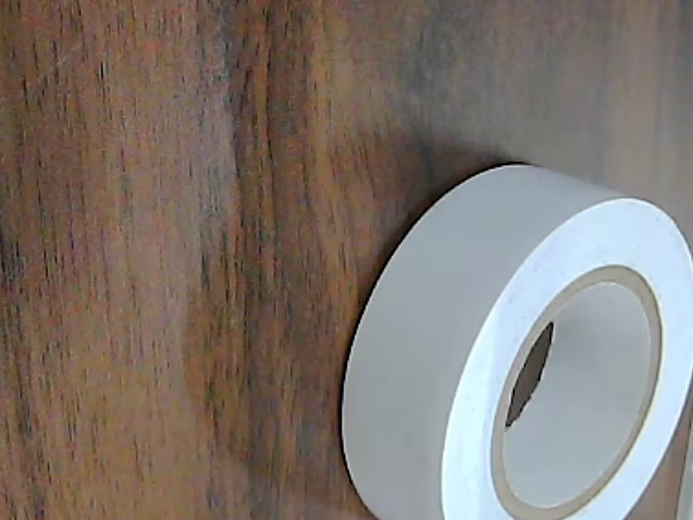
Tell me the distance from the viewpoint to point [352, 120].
173 mm.
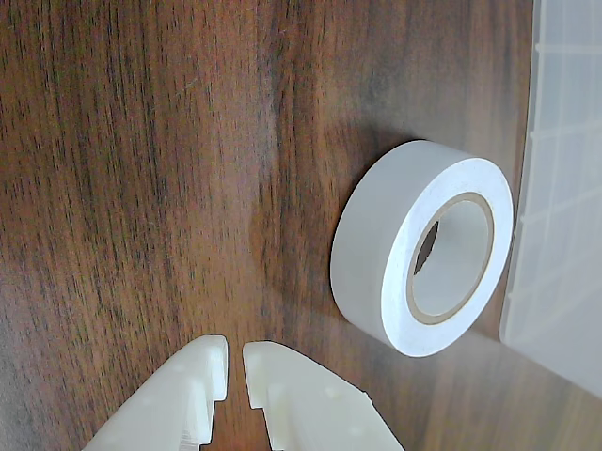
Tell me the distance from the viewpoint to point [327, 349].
202 mm.
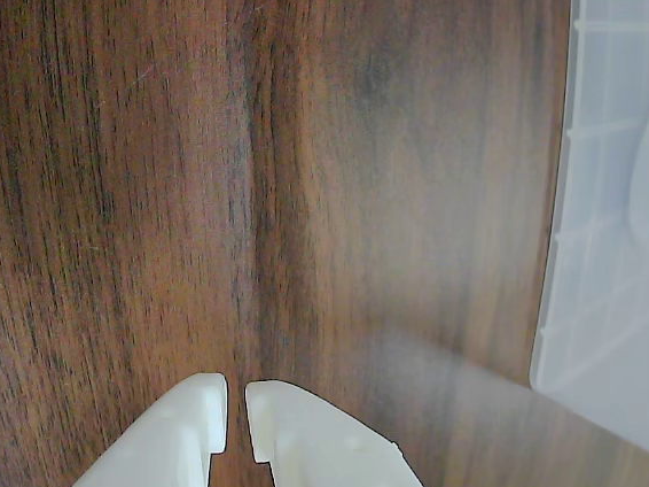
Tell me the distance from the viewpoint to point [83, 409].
133 mm.
